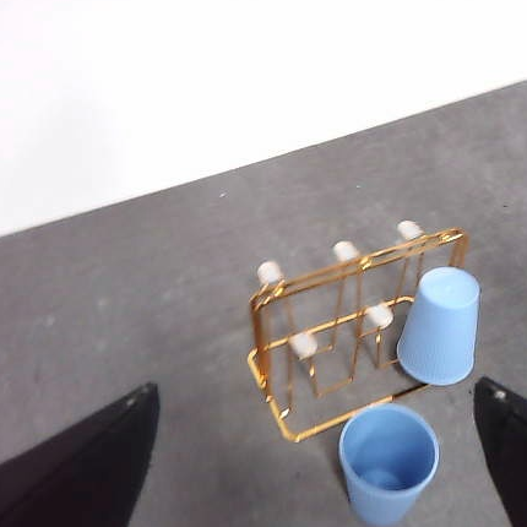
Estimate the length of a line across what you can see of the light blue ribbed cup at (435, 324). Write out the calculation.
Real size ≈ 7.1 cm
Edges: (405, 322), (476, 328)
Size in the image = √((476 − 405)² + (328 − 322)²) = 71 px
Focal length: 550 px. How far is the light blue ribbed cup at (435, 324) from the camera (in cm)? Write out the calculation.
Distance = focal length × real size / size in the image = 550 × 7.1 / 71 = 55.0 cm
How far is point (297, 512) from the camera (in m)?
0.544
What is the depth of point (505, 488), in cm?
11.5
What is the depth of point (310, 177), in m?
0.903
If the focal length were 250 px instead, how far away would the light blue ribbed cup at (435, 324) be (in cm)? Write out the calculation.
Distance = focal length × real size / size in the image = 250 × 7.1 / 71 = 25.0 cm
